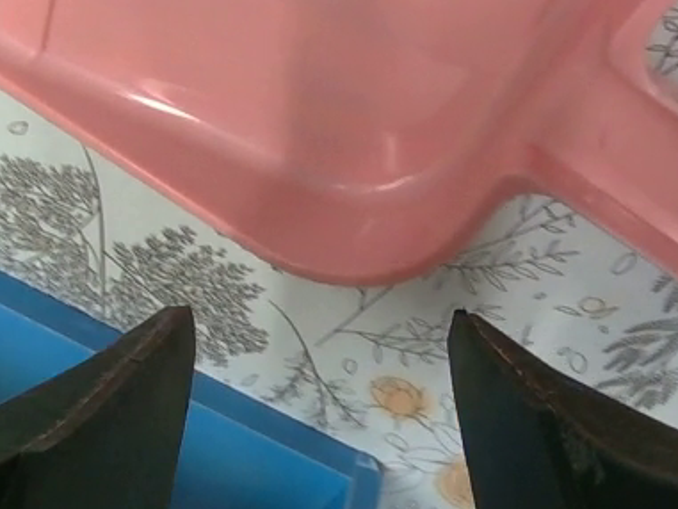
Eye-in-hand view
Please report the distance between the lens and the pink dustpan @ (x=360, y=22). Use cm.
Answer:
Its depth is about 15.4 centimeters.
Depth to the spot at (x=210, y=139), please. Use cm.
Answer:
Roughly 17.9 centimeters from the viewpoint.
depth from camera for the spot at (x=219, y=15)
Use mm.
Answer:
It's 159 millimeters away.
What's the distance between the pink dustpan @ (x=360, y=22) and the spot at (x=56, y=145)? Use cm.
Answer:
Somewhere around 9.6 centimeters.
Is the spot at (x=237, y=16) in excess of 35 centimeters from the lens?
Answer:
No
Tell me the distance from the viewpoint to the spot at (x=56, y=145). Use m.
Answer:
Approximately 0.195 meters.
